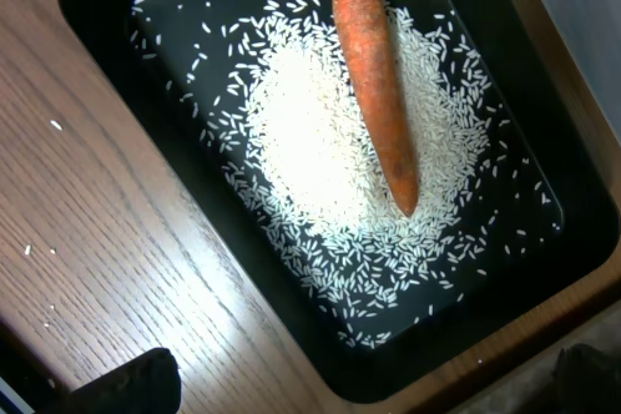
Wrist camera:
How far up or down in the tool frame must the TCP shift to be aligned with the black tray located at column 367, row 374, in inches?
down by 4.8
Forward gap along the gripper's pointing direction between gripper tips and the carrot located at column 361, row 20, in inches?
6.2
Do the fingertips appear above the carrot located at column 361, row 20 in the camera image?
no
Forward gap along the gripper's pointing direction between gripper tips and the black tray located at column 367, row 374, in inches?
4.5
